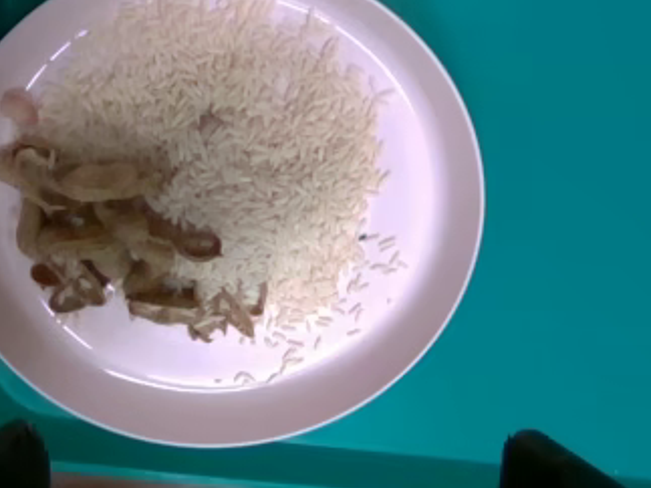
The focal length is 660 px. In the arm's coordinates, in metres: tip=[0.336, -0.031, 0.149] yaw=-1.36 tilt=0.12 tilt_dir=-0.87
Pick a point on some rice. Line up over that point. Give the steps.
Rice: pixel (208, 91)
Going straight down, the gripper lands at: (231, 166)
Error right in the picture ~ -0.007 m
Error up in the picture ~ 0.024 m
Picture right, in the arm's axes = (cos(yaw), sin(yaw)) = (cos(-1.36), sin(-1.36)) = (0.209, -0.978)
Picture up, in the arm's axes = (-sin(yaw), cos(yaw)) = (0.978, 0.209)
Move = error right * picture right + error up * picture up = -0.007 * (0.209, -0.978) + 0.024 * (0.978, 0.209) = (0.022, 0.012) m
Target = tip + move = (0.336, -0.031) + (0.022, 0.012) = (0.358, -0.019) m
Distance to move = sqrt(0.022**2 + 0.012**2) = 0.025 m
Lined up before moving (within 0.02 m)? 0.025 >= 0.02, so no
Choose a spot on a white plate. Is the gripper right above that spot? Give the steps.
White plate: pixel (156, 384)
Going straight down, the gripper lands at: (231, 166)
Error right in the picture ~ -0.032 m
Error up in the picture ~ -0.095 m
Picture right, in the arm's axes = (cos(yaw), sin(yaw)) = (cos(-1.36), sin(-1.36)) = (0.209, -0.978)
Picture up, in the arm's axes = (-sin(yaw), cos(yaw)) = (0.978, 0.209)
Move = error right * picture right + error up * picture up = -0.032 * (0.209, -0.978) + (-0.095) * (0.978, 0.209) = (-0.100, 0.011) m
Target = tip + move = (0.336, -0.031) + (-0.100, 0.011) = (0.236, -0.020) m
Distance to move = sqrt((-0.100)**2 + 0.011**2) = 0.101 m
Lined up (within 0.02 m)? 0.101 >= 0.02, so no
